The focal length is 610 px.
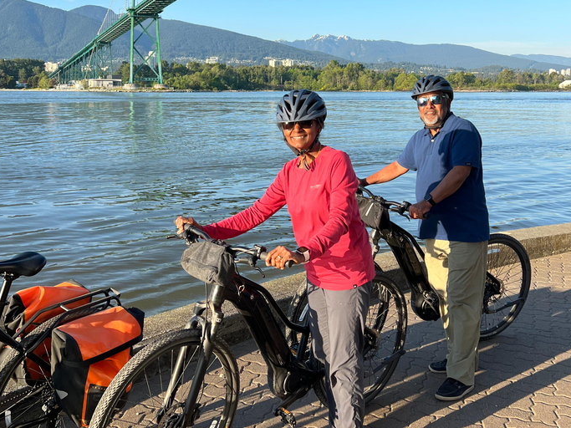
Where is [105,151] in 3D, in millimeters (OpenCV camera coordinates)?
(-6172, -2139, 20877)

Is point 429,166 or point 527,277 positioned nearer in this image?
point 429,166

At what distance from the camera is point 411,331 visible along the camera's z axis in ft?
16.0

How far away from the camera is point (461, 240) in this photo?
3826 millimetres

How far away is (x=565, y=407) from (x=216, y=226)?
239cm

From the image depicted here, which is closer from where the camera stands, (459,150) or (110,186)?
(459,150)

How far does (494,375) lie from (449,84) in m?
1.98

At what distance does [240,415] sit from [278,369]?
619 mm

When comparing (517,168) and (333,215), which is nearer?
(333,215)

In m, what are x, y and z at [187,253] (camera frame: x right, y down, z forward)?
(-0.42, 0.17, 2.64)

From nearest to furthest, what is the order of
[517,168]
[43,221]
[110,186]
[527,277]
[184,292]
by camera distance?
1. [527,277]
2. [184,292]
3. [43,221]
4. [110,186]
5. [517,168]

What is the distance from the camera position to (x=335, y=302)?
3.00 m

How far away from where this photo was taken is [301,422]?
351cm

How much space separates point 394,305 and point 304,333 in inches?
31.2

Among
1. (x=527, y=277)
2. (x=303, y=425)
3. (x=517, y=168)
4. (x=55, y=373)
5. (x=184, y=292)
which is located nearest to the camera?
(x=55, y=373)

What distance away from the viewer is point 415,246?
4.11m

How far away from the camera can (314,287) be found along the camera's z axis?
313 cm

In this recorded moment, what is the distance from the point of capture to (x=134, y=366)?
2.48 metres

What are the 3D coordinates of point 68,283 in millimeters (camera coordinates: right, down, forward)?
(-1169, 375, 3268)

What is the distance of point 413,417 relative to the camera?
3605 millimetres

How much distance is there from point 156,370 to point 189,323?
30cm

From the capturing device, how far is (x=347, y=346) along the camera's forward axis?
9.94 ft

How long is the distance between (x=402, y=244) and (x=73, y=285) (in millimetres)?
2025
